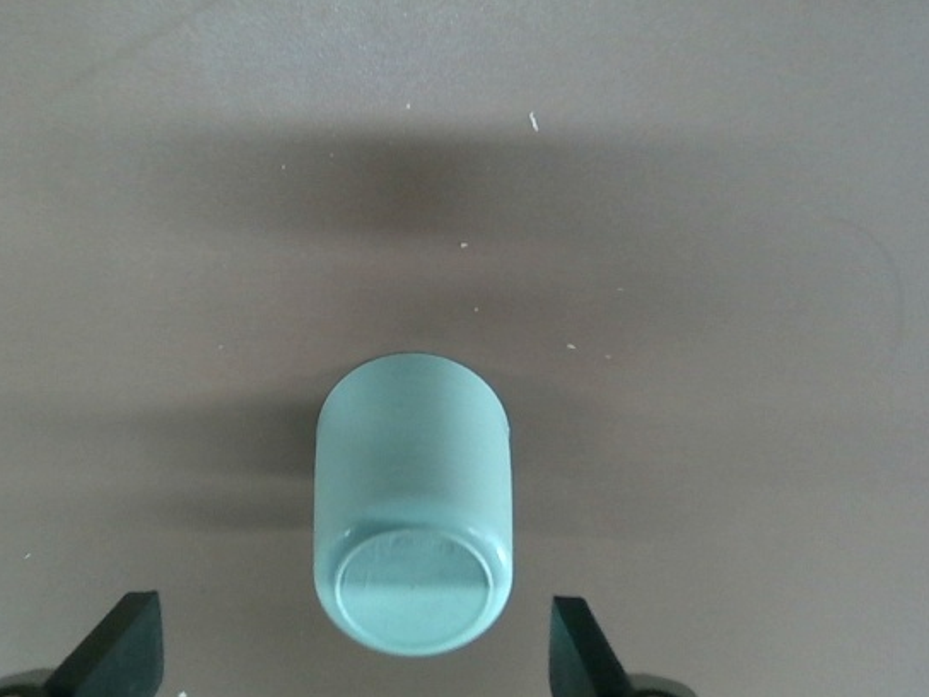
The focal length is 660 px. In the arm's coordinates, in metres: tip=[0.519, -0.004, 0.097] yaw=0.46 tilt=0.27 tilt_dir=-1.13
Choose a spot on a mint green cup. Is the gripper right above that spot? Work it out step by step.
Mint green cup: at (414, 496)
Going straight down, the gripper lands at: (366, 572)
Error right in the image ~ 0.013 m
Error up in the image ~ 0.019 m
Image right, in the arm's axes = (cos(yaw), sin(yaw)) = (cos(0.46), sin(0.46)) = (0.896, 0.444)
Image up, in the arm's axes = (-sin(yaw), cos(yaw)) = (-0.444, 0.896)
Move = error right * image right + error up * image up = 0.013 * (0.896, 0.444) + 0.019 * (-0.444, 0.896) = (0.003, 0.023) m
New position = tip + move = (0.519, -0.004) + (0.003, 0.023) = (0.522, 0.019) m
Length of the move = sqrt(0.003**2 + 0.023**2) = 0.023 m
Lined up (within 0.02 m)? 0.023 >= 0.02, so no
